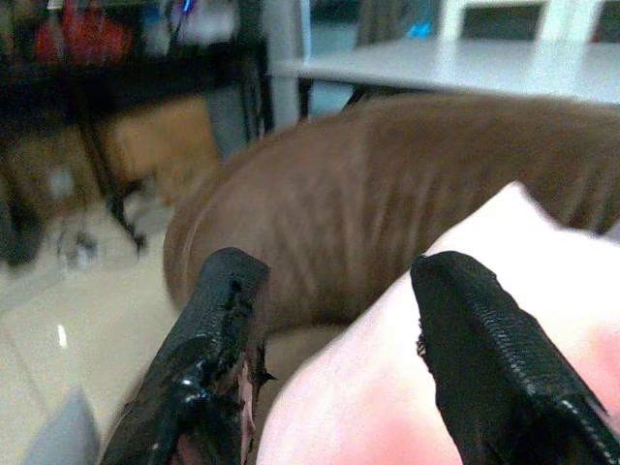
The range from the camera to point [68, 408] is 580 mm.
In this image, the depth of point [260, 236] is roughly 568 mm.
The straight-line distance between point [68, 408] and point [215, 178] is 402 mm.
